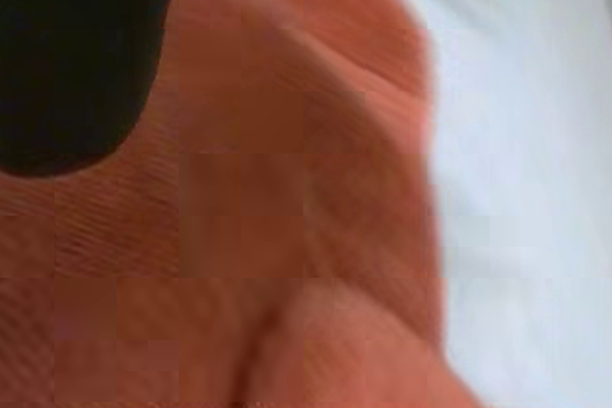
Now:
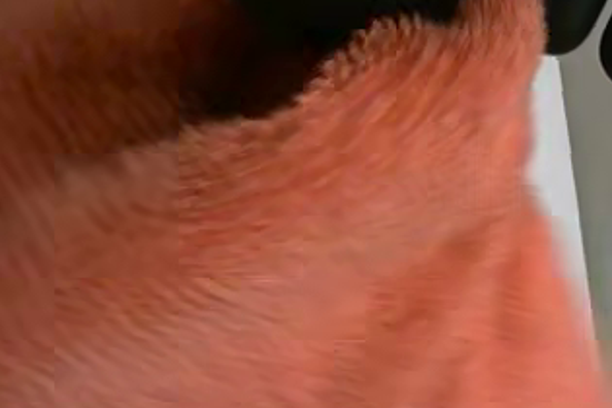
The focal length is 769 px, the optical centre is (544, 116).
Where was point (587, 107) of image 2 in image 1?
out of view
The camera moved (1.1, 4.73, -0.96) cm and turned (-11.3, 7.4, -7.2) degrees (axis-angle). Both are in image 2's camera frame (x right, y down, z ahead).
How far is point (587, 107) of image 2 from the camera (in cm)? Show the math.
Match in image 1: out of view, so can't triangulate
Depth by eye ~ 66.2 cm
